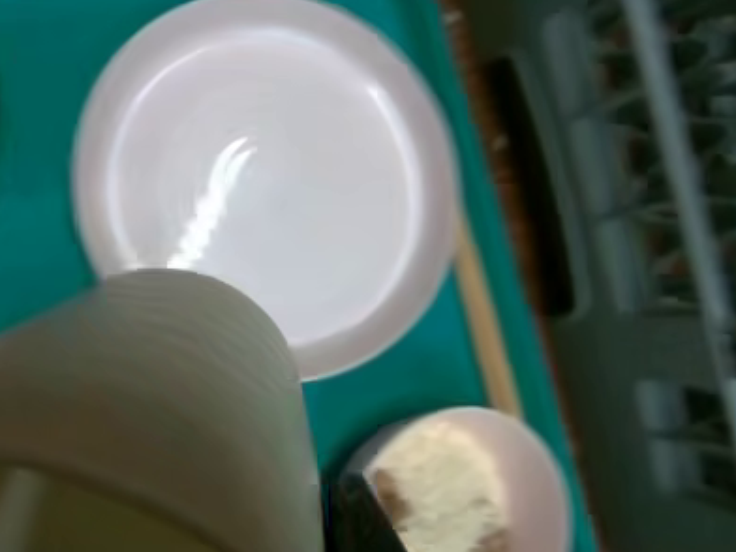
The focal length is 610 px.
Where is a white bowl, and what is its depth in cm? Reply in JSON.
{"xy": [265, 168], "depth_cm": 30.5}
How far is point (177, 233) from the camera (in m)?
0.289
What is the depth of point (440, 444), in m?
0.311
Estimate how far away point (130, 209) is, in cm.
28.3
